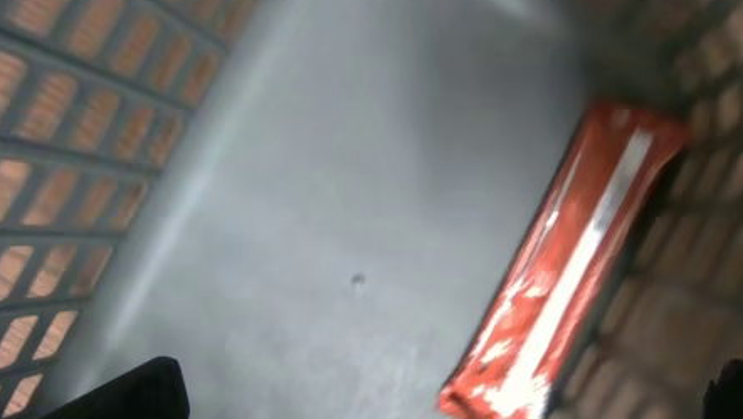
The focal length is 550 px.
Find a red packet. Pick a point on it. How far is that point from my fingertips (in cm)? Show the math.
Where the fingertips would meet: at (438, 391), depth ≈ 9.5 cm
Red packet: at (577, 273), depth ≈ 26.5 cm
Forward = object depth − fingertip depth = 26.5 − 9.5 = 17.0 cm
Right of the fingertips ≈ 6.6 cm
Down from the fingertips ≈ 0.3 cm
Straight-line distance = √(forward² + right² + down²) = √(17.0² + 6.6² + 0.3²) = 18.2 cm
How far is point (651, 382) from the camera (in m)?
0.209
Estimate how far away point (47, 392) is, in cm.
28.9
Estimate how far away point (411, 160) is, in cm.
28.4
